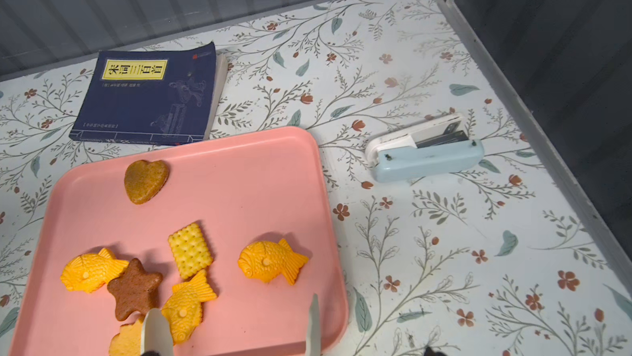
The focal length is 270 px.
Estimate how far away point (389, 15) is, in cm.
37.6
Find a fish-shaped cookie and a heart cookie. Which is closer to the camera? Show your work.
Fish-shaped cookie: at (266, 259), depth ≈ 24.2 cm
Heart cookie: at (147, 174), depth ≈ 29.9 cm
Comparison: 24.2 < 29.9
Closer to the camera: fish-shaped cookie
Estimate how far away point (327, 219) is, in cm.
26.3
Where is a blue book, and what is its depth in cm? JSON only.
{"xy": [152, 96], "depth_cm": 34.5}
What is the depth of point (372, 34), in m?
0.37
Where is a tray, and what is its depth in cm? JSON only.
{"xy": [245, 184], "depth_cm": 29.3}
